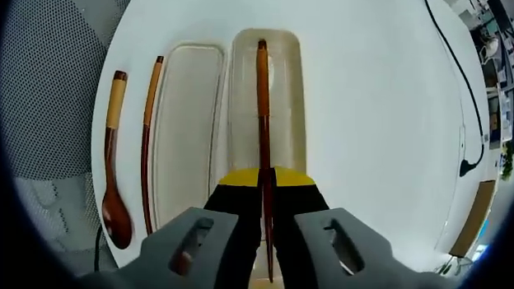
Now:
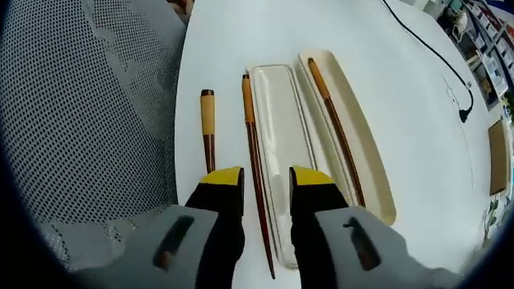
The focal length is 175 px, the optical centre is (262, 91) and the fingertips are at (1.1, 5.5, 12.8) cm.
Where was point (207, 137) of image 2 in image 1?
[108, 132]
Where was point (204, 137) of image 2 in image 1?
[106, 131]
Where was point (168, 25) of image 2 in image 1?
out of view
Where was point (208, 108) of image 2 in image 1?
[116, 95]
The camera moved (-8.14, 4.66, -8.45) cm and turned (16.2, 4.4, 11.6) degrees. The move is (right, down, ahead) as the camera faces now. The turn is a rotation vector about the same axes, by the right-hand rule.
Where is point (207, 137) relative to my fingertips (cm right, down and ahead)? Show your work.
Same point in image 1: (108, 132)
Lens distortion: too large to triangulate
Depth ~ 16.6 cm
Right of the camera ~ -5.6 cm
Down from the camera ~ 4.7 cm
Offset = (right, down, depth) - fingertips = (-5.6, 4.7, 16.6) - (1.1, 5.5, 12.8) = (-6.7, -0.8, 3.8) cm
Between the fingers? no
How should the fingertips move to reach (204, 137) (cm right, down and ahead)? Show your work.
Same point in image 1: (106, 131)
Lens distortion: too large to triangulate
Depth ~ 16.7 cm
Right of the camera ~ -5.9 cm
Down from the camera ~ 4.8 cm
Offset = (right, down, depth) - fingertips = (-5.9, 4.8, 16.7) - (1.1, 5.5, 12.8) = (-7.0, -0.7, 3.9) cm
Between the fingers? no
